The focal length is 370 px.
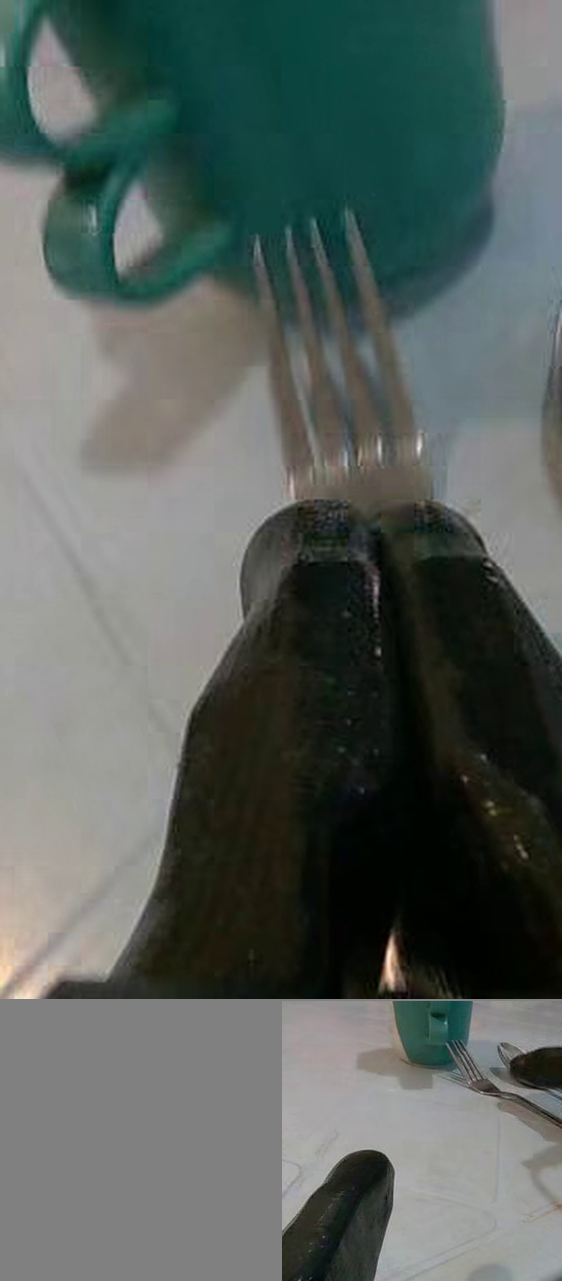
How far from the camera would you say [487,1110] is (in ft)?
0.921

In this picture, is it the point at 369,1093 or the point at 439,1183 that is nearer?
the point at 439,1183

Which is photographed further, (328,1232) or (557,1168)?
(557,1168)

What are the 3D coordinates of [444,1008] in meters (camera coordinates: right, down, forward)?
(0.019, -0.108, 0.306)

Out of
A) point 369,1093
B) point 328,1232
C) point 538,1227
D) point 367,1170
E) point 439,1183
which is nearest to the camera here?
point 328,1232

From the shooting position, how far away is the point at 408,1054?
354mm

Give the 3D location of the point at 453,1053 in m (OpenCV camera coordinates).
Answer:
(0.029, -0.080, 0.338)

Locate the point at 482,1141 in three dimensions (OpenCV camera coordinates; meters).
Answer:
(0.040, 0.000, 0.242)

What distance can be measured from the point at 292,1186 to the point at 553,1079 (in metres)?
0.185

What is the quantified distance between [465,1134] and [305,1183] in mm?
105

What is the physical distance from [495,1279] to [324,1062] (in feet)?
0.890

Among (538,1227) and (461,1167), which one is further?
(461,1167)

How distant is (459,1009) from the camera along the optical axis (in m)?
0.318

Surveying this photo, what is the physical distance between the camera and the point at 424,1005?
0.318 m

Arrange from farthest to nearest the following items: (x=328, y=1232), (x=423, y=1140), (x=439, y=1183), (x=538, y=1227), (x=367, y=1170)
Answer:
(x=423, y=1140), (x=439, y=1183), (x=538, y=1227), (x=367, y=1170), (x=328, y=1232)

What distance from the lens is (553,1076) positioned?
0.851ft

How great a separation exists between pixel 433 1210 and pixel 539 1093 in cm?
18.6

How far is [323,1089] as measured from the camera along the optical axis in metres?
0.305

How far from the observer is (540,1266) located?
15.4 cm

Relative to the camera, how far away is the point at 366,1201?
0.259ft

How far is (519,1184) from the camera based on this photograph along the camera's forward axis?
8.04 inches

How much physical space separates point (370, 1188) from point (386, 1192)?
0.016 meters

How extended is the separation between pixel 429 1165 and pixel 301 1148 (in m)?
0.076
